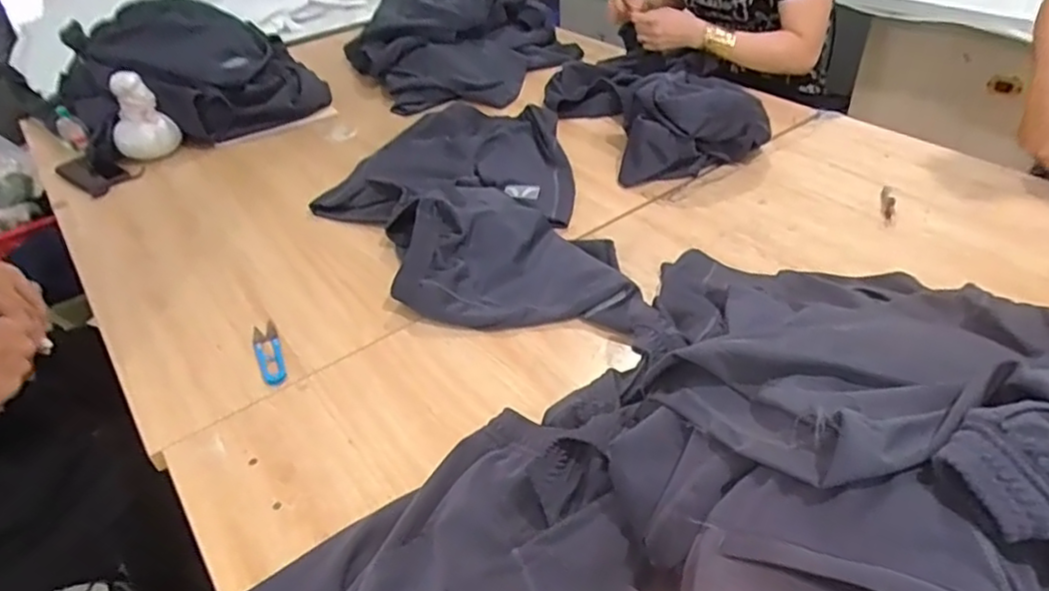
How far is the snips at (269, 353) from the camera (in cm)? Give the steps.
Opposite edges: (256, 326), (272, 386)
True span ≈ 7.7 cm
Span in the image = √((272 - 256)² + (386 - 326)²) = 62 px
Focal length ≈ 650 px
Distance = focal length · true span / span in the image = 650 · 7.7 / 62 = 80.7 cm
